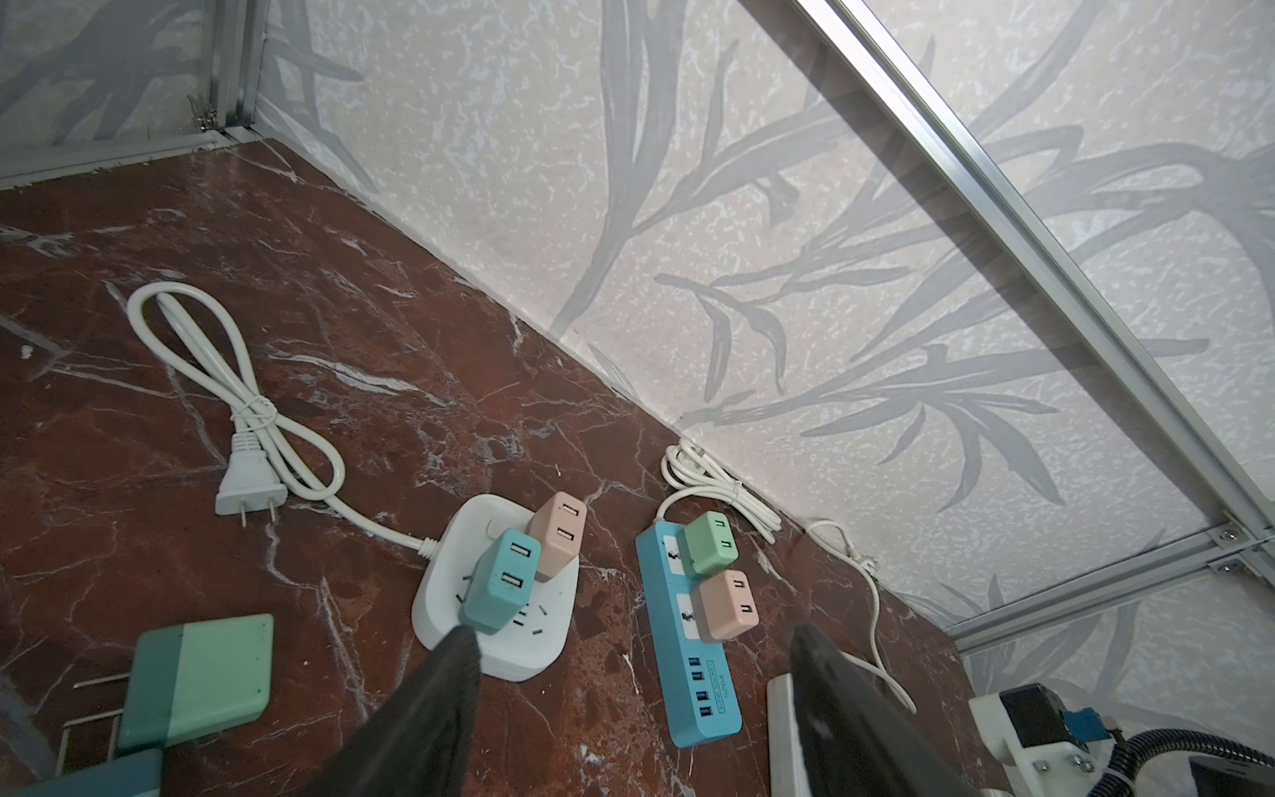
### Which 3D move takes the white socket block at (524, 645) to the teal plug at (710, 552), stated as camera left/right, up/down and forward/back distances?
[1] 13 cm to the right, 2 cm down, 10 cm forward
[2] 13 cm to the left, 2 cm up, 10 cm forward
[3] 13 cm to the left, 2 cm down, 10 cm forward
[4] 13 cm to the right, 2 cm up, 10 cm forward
4

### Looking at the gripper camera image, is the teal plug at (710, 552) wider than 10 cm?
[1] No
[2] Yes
1

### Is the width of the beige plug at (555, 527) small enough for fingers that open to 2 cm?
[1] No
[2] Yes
1

